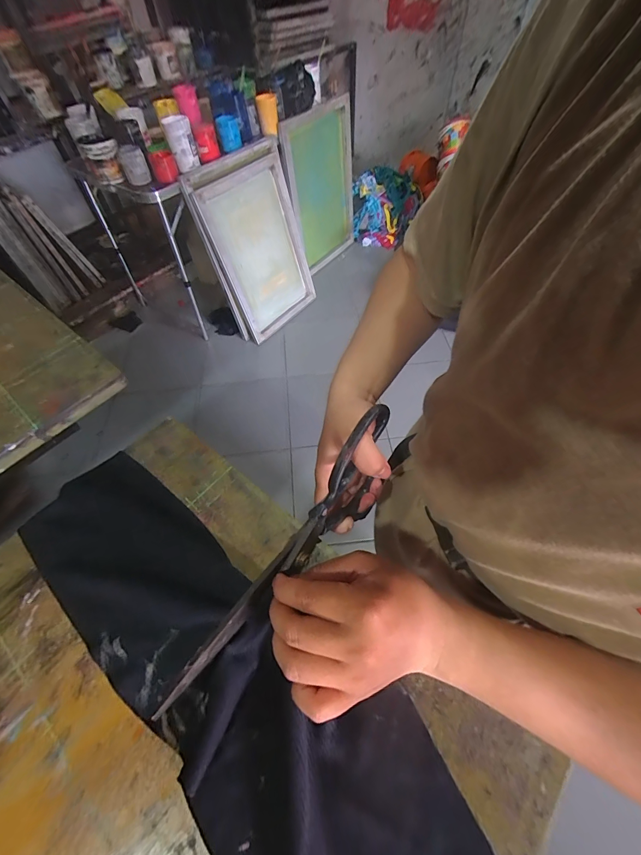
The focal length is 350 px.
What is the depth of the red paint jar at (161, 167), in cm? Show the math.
Endpoints: (158, 149), (170, 184)
Physical size: about 13.5 cm
Size in pixels = sqrt((170 - 158)^2 + (184 - 149)^2) = 37 px
Depth = focal length * physical size / size in pixels = 350 * 13.5 / 37 = 127.7 cm
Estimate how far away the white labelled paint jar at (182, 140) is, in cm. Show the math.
Endpoints: (172, 115), (191, 171)
Physical size: about 22.2 cm
Size in pixels = sqrt((191 - 172)^2 + (171 - 115)^2) = 59 px
Depth = focal length * physical size / size in pixels = 350 * 22.2 / 59 = 131.7 cm
